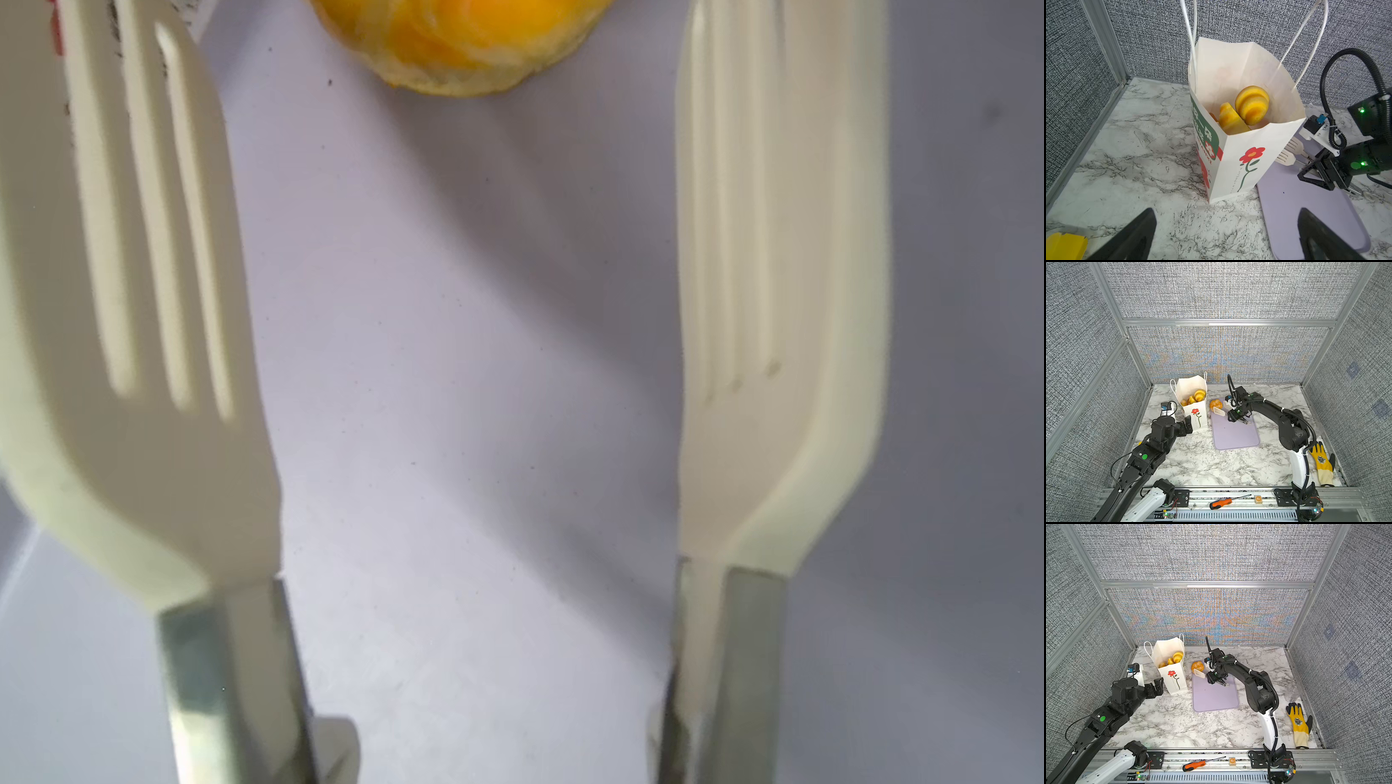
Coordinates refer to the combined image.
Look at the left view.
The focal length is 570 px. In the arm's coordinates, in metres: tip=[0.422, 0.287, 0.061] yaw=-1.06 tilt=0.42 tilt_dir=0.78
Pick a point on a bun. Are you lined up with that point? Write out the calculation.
Bun: at (467, 6)
Spot straight below the gripper: (525, 635)
Offset right in the picture ~ -0.009 m
Offset up in the picture ~ 0.114 m
Picture right, in the arm's axes = (cos(yaw), sin(yaw)) = (cos(-1.06), sin(-1.06)) = (0.489, -0.872)
Picture up, in the arm's axes = (-sin(yaw), cos(yaw)) = (0.872, 0.489)
Move = offset right * picture right + offset up * picture up = -0.009 * (0.489, -0.872) + 0.114 * (0.872, 0.489) = (0.095, 0.064) m
Goal = tip + move = (0.422, 0.287) + (0.095, 0.064) = (0.517, 0.351) m
Length of the move = sqrt(0.095**2 + 0.064**2) = 0.115 m
Lined up (within 0.02 m)? 0.115 >= 0.02, so no
